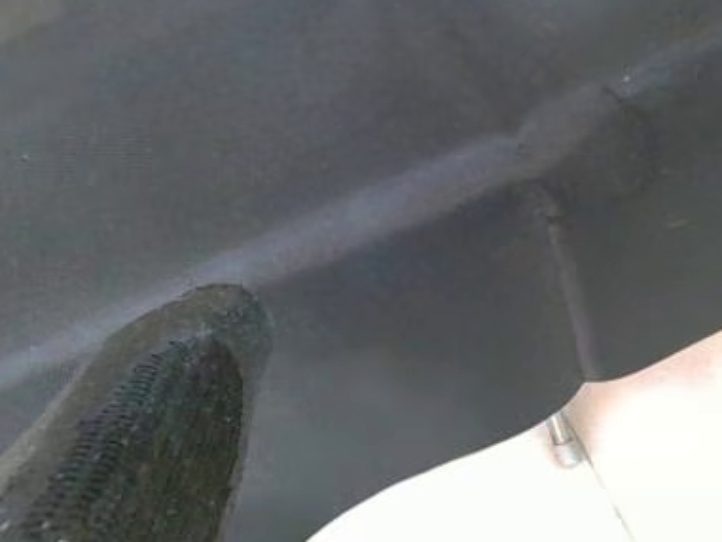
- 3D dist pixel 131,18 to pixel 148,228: 8.0 cm
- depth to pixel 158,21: 23.9 cm
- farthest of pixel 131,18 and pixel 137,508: pixel 131,18
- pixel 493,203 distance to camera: 19.3 cm
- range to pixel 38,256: 20.9 cm
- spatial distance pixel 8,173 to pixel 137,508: 18.0 cm
